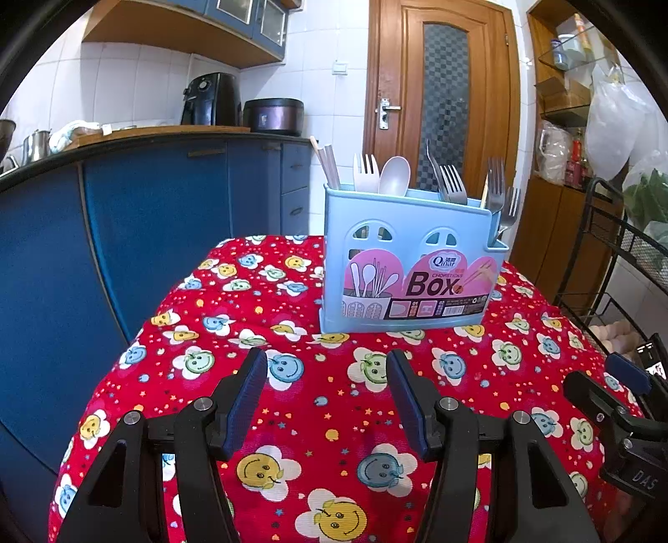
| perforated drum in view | false |
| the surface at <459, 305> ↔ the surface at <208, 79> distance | 1072 millimetres |
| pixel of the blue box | <405, 259> |
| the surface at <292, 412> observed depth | 167 millimetres |
